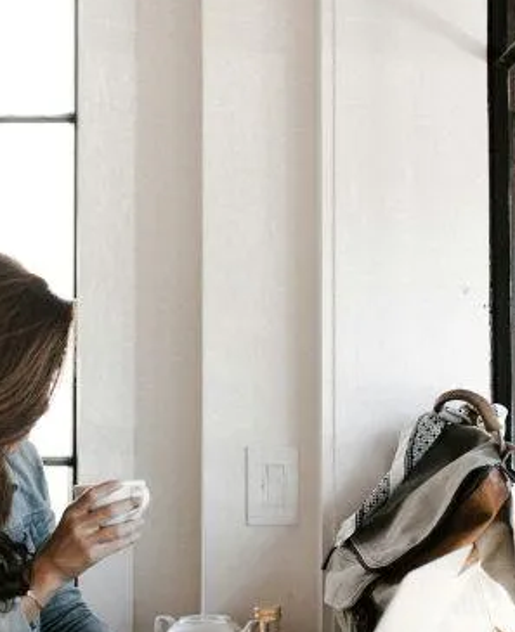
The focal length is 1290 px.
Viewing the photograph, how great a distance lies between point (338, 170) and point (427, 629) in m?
0.90

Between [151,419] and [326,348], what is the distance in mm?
376

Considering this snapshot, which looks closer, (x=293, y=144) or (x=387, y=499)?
(x=387, y=499)

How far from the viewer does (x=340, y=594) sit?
78.6 inches

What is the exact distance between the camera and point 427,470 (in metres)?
1.91

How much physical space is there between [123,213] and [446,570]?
98 cm

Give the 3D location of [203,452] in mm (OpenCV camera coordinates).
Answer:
(-97, 247, 2322)

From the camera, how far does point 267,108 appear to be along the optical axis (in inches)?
92.7

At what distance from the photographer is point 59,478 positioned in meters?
2.50

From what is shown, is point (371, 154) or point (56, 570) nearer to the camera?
point (56, 570)

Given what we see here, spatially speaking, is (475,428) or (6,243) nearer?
(475,428)

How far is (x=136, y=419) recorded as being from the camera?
7.95 feet

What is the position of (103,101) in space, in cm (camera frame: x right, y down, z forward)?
(-29, -40, 245)

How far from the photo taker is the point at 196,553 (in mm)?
2416

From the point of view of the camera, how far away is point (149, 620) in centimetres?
239

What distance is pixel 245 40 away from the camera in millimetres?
2364

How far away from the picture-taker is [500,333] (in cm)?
229

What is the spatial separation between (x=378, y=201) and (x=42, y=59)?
2.44 feet

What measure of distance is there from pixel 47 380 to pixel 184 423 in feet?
2.02

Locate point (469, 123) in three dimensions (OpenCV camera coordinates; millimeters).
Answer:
(376, -342, 2321)

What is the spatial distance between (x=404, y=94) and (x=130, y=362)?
70 centimetres
